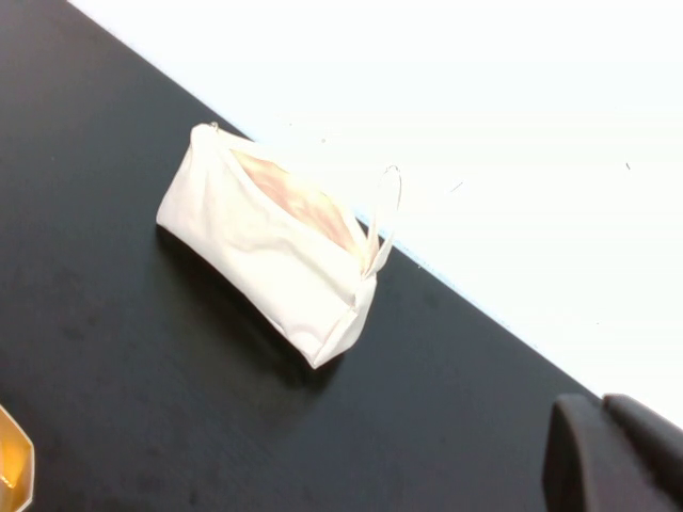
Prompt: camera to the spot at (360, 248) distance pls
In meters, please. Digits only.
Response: 0.480

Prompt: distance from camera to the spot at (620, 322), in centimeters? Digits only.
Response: 66.9

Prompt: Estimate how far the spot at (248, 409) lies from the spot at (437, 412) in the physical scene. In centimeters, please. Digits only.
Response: 16.3

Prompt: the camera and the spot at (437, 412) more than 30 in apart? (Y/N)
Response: N

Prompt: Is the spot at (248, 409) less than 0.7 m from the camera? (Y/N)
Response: Y

